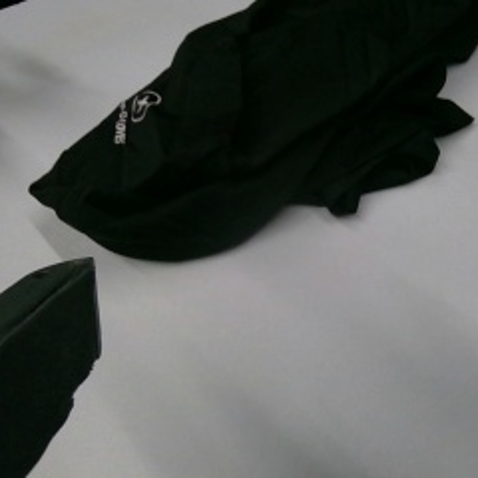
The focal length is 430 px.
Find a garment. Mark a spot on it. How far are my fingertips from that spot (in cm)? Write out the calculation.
Where the fingertips would meet: pixel (300, 264), depth ≈ 11.2 cm
Garment: pixel (283, 128), depth ≈ 21.0 cm
Forward = object depth − fingertip depth = 21.0 − 11.2 = 9.8 cm
Right of the fingertips ≈ 0.0 cm
Down from the fingertips ≈ -6.0 cm
Distance = √(forward² + right² + down²) = √(9.8² + 0.0² + (-6.0)²) = 11.5 cm
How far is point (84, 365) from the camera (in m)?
0.081
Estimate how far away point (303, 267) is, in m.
0.201
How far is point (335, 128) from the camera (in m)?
0.219
